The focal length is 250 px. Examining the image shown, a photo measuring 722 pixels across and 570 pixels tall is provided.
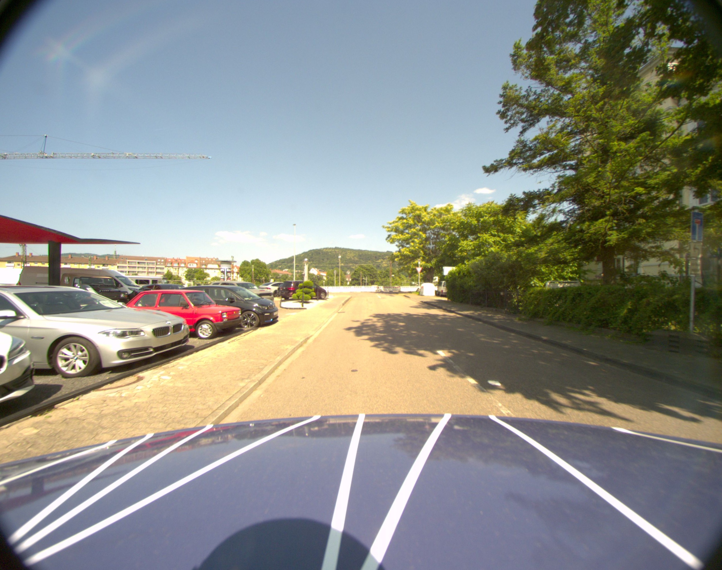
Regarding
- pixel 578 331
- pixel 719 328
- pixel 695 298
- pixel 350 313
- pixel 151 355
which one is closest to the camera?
pixel 151 355

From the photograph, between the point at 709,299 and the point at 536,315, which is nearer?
the point at 709,299

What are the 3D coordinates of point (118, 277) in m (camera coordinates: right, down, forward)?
(-17.21, -0.75, 17.86)

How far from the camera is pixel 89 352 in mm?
3866

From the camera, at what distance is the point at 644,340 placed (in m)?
6.38

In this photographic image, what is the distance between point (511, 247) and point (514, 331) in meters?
5.45

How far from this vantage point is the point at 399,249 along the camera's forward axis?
1611 inches

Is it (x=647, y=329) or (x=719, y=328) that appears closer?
(x=719, y=328)

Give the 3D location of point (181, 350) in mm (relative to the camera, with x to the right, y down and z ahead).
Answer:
(-3784, 1313, 5299)

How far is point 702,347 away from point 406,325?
7.12 metres

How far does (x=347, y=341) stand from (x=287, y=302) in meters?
13.3

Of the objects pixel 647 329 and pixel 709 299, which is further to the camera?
pixel 647 329

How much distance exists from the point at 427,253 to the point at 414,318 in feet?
99.3

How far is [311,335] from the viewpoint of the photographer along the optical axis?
8774 millimetres

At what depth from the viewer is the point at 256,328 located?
9339 millimetres

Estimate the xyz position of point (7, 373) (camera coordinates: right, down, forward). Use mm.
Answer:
(-3973, 957, 2841)

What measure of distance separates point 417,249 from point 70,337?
37.5 m

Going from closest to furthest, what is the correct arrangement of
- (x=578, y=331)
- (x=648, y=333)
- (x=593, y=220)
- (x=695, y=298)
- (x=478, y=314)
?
1. (x=695, y=298)
2. (x=648, y=333)
3. (x=578, y=331)
4. (x=593, y=220)
5. (x=478, y=314)

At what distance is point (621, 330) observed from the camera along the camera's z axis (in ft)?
22.2

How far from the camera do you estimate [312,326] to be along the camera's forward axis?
10.5 m

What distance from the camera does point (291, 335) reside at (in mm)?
8714

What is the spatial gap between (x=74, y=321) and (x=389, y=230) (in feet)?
121

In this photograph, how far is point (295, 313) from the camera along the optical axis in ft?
48.6
